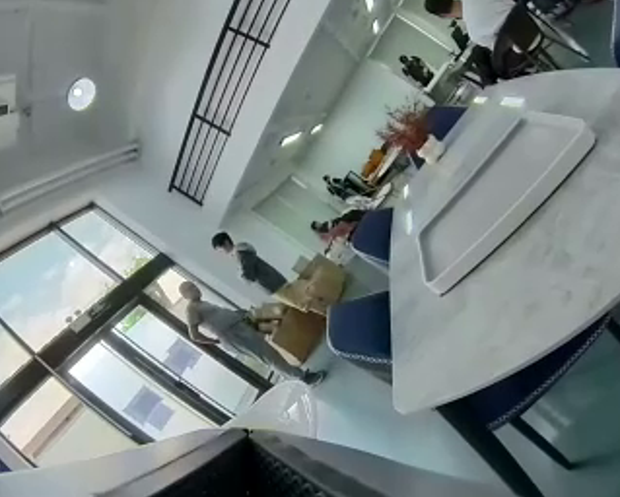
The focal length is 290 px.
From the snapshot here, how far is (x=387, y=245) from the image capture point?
43.14 inches

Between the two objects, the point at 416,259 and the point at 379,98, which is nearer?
the point at 416,259

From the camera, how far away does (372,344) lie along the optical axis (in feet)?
1.976

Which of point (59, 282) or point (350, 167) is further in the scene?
point (350, 167)

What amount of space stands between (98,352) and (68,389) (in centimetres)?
58.4

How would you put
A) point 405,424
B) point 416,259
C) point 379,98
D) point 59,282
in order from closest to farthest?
point 416,259 → point 405,424 → point 59,282 → point 379,98

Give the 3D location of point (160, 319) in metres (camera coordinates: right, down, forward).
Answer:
(-2.034, 0.955, 3.582)

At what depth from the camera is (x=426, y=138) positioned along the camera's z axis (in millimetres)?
1104

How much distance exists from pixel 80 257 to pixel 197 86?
320.9cm

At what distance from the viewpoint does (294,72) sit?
399.1cm

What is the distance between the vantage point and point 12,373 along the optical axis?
200.6 cm

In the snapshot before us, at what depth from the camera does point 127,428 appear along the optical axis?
8.037ft

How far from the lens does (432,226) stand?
0.731 m

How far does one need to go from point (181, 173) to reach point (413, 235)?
5.100 m

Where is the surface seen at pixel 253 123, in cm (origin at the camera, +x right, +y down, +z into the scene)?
(-82.1, -197.3, 441.6)

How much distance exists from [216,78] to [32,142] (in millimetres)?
3109

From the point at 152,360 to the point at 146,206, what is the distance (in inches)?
107.03

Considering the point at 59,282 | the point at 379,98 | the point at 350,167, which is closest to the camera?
the point at 59,282

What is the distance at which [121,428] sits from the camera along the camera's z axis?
2.401m

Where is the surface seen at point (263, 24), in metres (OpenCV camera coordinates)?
(-0.519, -3.188, 3.672)

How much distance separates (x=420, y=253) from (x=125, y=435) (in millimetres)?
3472

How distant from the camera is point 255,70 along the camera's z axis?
4.020 meters

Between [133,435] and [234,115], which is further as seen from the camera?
[234,115]
